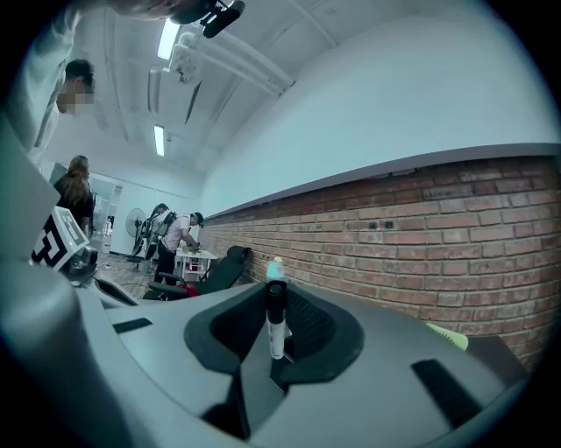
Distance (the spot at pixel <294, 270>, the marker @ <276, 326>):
77.7 centimeters
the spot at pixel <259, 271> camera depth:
111.5 centimeters
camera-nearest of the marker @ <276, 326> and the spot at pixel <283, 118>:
The marker @ <276, 326>
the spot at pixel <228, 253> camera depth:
132.9 centimeters
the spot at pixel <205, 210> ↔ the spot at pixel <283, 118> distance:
266.3 centimeters
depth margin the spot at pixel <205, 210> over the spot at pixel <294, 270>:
206.2 centimeters
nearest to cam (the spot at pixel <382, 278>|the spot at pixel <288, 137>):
The spot at pixel <382, 278>
